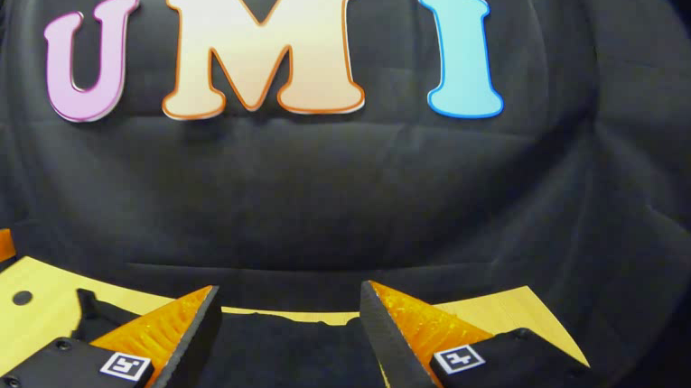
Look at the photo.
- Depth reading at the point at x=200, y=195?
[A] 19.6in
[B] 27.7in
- A
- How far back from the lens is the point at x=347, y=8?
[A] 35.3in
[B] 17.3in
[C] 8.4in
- B
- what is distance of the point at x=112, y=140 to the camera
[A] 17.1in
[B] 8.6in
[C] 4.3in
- A
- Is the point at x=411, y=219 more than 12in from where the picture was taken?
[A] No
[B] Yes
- B
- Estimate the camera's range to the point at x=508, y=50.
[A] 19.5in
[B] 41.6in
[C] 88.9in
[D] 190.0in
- A
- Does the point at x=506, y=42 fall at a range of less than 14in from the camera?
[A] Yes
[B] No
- B
